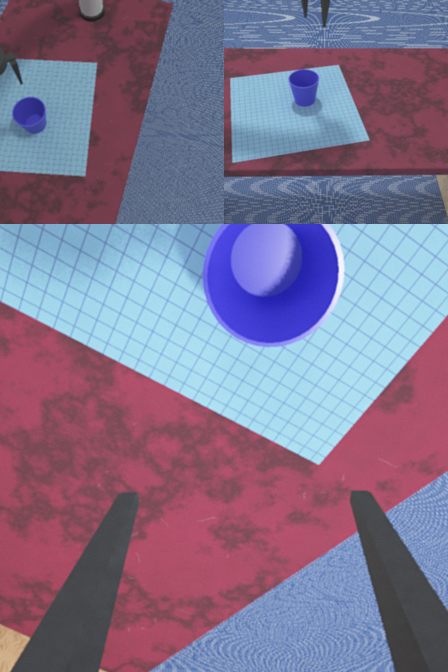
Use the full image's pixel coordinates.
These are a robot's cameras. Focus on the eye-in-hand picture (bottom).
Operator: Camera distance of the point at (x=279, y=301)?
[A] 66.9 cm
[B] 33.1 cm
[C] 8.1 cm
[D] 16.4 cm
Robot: B
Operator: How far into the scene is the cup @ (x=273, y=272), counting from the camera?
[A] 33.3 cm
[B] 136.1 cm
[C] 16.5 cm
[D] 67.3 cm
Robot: A
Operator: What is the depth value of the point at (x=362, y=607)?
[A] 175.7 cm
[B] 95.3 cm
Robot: A
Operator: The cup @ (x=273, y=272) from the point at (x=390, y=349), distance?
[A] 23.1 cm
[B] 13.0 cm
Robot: B
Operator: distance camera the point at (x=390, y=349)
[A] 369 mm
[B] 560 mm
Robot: A
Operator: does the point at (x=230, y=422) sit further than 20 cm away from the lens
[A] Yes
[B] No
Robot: A
